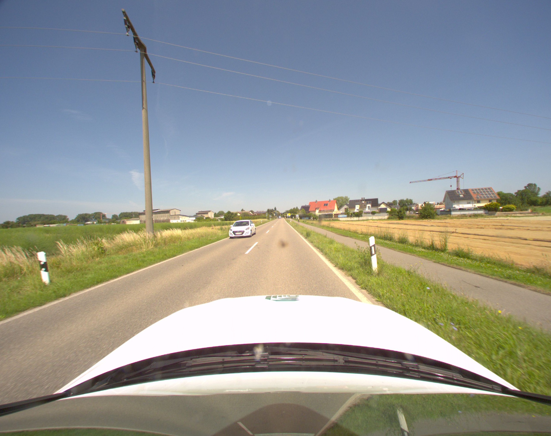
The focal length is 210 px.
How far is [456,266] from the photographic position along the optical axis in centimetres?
748

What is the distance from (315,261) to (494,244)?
14244 mm

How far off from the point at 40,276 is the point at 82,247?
358 centimetres

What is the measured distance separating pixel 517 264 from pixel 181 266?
11318 millimetres

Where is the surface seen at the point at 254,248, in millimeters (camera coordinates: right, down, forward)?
(-1209, 1571, 10238)

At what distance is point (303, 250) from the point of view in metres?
9.50

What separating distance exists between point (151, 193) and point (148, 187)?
356 millimetres

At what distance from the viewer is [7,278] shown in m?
6.16

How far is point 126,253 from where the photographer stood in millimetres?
10087

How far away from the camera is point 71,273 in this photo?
6.56 m

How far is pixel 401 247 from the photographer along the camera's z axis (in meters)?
11.5

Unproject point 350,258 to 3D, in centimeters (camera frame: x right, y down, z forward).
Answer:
(226, 130, 652)

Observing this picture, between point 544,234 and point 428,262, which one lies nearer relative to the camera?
point 428,262

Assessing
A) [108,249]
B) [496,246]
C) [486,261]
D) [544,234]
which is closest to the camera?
[486,261]

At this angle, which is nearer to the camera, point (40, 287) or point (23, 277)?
point (40, 287)

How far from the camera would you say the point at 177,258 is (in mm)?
8649

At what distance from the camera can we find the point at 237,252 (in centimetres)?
917

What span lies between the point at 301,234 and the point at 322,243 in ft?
24.7

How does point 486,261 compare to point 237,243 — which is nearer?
point 486,261

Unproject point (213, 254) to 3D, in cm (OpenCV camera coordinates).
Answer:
(-291, 163, 909)

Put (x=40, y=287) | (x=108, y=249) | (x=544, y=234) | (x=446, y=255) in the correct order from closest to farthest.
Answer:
1. (x=40, y=287)
2. (x=446, y=255)
3. (x=108, y=249)
4. (x=544, y=234)

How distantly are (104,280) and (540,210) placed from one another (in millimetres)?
116108

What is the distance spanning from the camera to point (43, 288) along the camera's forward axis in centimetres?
484
